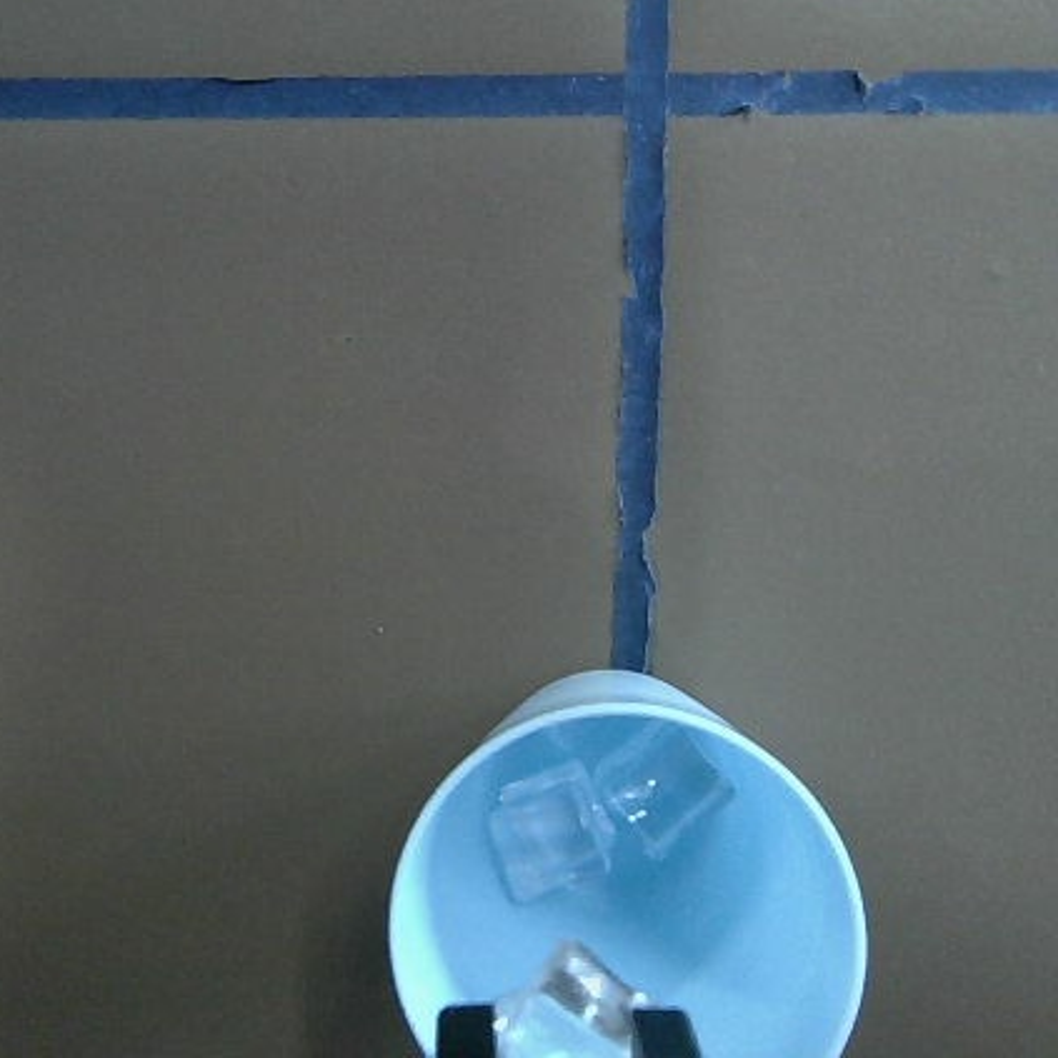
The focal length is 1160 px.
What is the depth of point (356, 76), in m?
0.274
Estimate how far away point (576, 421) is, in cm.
27.1
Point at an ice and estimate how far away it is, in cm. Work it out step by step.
Location: (549, 821)
Edges: (533, 776), (569, 886)
Apparent size = √((569 - 533)² + (886 - 776)²) = 116 px
Physical size ≈ 2.5 cm
Depth = focal length × physical size / apparent size = 1160 × 2.5 / 116 = 25.0 cm
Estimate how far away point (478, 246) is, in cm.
27.2
